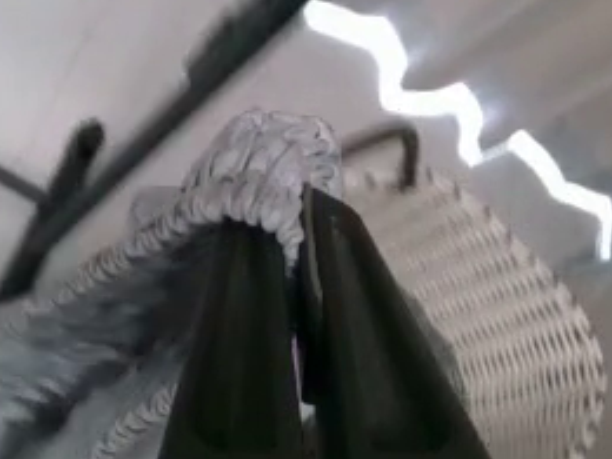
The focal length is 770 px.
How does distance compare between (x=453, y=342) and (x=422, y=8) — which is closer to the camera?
(x=453, y=342)

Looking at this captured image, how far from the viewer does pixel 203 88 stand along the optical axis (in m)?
0.55

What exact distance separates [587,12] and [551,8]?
51mm

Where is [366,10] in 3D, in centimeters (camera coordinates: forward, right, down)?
(132.3, 9.8, -37.3)

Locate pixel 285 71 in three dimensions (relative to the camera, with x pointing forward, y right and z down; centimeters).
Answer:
(123.8, -3.6, -25.4)

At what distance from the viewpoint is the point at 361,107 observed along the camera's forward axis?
1.32m

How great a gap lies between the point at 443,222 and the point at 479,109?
2.577 feet

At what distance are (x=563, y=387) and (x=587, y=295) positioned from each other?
0.71m

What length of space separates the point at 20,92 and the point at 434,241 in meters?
0.56

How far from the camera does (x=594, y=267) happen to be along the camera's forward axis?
143.0 centimetres

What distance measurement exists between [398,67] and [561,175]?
424mm

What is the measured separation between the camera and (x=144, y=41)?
42.88 inches

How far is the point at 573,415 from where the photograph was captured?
710 millimetres

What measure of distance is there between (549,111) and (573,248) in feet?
0.97

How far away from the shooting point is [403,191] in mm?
658

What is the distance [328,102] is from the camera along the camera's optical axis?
4.174 ft

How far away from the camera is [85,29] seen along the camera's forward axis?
103.7 cm

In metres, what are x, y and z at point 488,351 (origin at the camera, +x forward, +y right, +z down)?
(0.797, 0.181, 0.123)

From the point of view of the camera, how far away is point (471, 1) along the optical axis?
4.125 feet
